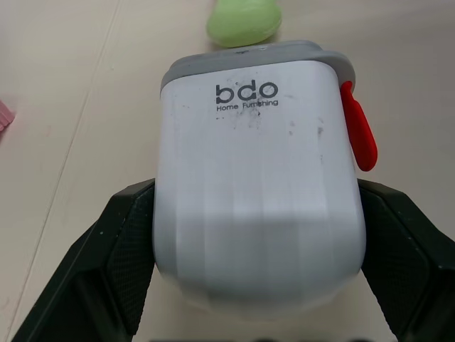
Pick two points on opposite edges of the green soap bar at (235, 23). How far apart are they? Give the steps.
Real size ≈ 4.5 cm
Edges: (207, 23), (280, 23)
Size in pixels = 280 − 207 = 73 px
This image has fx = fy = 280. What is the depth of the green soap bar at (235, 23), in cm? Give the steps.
Distance = focal length × real size / size in pixels = 280 × 4.5 / 73 = 17.3 cm
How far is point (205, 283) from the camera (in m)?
0.070
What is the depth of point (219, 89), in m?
0.088
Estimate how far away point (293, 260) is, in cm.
6.7
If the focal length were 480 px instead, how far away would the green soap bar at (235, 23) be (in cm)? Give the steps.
Distance = focal length × real size / size in pixels = 480 × 4.5 / 73 = 29.6 cm
